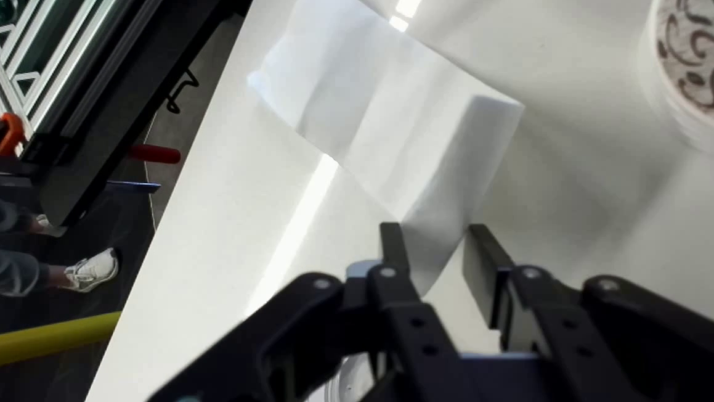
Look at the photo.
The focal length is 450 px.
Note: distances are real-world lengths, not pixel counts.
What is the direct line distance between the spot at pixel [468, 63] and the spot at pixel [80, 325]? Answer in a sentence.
That's roughly 121.3cm.

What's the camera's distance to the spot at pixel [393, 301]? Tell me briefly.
10.8cm from the camera.

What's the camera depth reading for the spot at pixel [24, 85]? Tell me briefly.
Maybe 46.0cm.

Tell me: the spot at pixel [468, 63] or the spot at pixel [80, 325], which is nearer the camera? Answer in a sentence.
The spot at pixel [468, 63] is nearer the lens.

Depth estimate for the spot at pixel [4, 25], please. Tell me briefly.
Roughly 49.1cm from the viewpoint.

